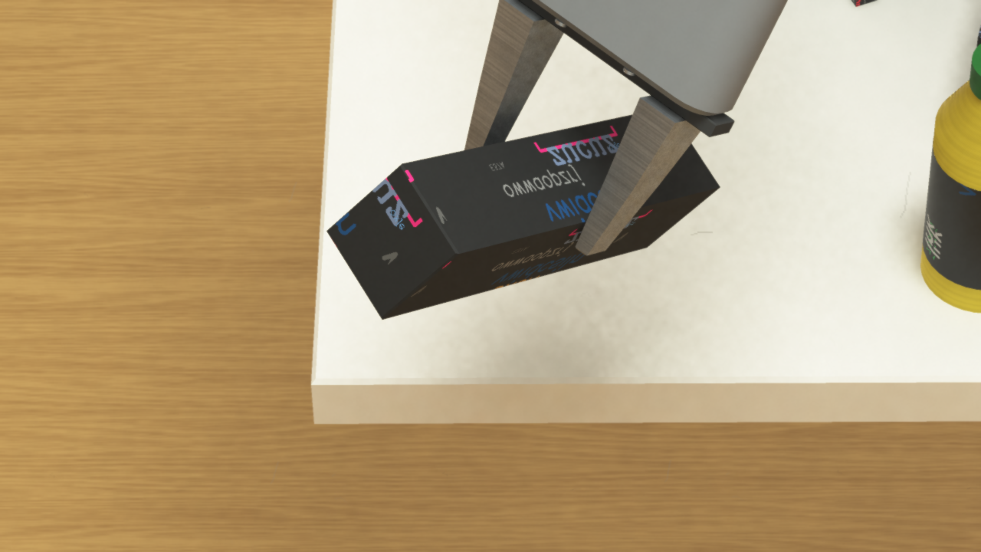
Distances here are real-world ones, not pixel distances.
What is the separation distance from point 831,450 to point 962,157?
1.206 metres

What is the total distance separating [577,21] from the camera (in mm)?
1338

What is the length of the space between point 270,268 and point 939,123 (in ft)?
4.488

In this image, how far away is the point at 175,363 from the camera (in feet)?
9.176

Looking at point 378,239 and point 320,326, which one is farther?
point 320,326

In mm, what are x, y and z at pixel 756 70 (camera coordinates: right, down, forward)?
(125, -97, 1704)

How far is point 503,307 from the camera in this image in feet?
5.257

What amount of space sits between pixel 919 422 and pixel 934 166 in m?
1.203

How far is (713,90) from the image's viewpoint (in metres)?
1.316

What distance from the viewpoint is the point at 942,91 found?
1.692 metres

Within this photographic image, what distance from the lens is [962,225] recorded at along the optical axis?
1560 millimetres

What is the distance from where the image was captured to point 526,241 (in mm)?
1332

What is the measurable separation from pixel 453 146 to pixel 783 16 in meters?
0.179

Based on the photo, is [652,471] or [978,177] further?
[652,471]

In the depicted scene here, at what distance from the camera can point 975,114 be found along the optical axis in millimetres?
1529

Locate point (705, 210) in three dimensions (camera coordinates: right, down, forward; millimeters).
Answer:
(98, -30, 1641)

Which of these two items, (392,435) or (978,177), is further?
(392,435)
